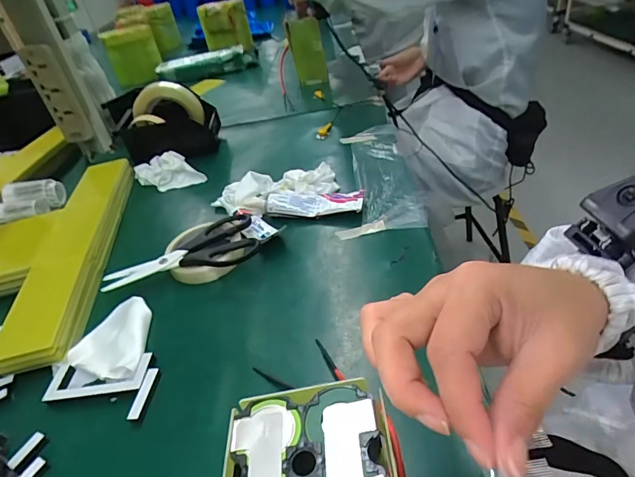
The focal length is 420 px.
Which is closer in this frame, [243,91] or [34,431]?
[34,431]

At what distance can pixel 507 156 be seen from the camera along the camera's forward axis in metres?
0.976

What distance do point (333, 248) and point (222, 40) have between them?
1197 millimetres

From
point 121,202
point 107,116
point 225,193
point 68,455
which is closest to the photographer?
point 68,455

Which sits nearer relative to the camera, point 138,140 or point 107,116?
point 138,140

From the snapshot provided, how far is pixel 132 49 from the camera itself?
4.208 feet

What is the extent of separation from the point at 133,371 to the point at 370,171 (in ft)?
1.355

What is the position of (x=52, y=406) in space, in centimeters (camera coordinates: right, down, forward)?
(-25.1, 16.0, 40.0)

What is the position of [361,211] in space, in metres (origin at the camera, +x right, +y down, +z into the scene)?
(0.058, -0.035, 0.545)

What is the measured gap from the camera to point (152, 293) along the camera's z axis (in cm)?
49.4

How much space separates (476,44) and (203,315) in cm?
74.2

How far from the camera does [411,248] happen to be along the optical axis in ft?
1.595

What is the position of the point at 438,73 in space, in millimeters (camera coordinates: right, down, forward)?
(294, -399, 1005)

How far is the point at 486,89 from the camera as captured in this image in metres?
0.905

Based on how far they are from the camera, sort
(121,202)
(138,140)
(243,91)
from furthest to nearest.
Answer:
(243,91) > (138,140) > (121,202)

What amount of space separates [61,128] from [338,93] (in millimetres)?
608

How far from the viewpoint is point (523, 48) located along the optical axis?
0.865 metres

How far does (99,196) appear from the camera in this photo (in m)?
0.755

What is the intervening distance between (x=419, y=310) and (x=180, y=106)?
28.25 inches

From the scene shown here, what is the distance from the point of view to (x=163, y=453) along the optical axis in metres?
0.344

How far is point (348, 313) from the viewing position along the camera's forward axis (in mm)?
427

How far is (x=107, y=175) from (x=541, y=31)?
3.043 ft

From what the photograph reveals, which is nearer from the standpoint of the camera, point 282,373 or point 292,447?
point 292,447
